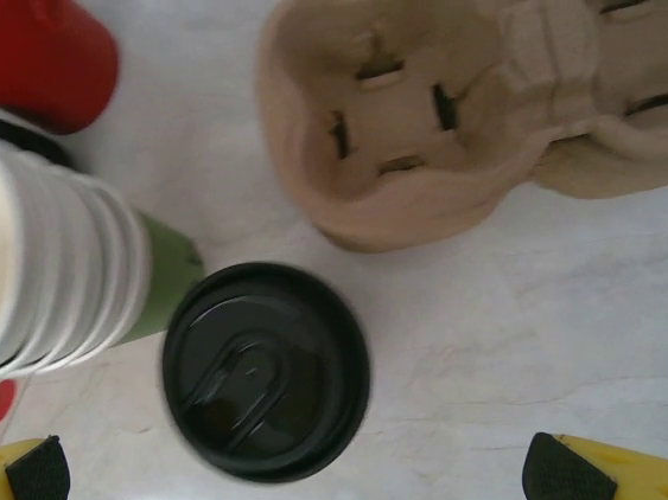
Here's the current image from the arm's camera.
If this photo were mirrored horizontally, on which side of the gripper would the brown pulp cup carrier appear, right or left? Left.
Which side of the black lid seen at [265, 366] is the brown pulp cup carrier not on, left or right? Left.
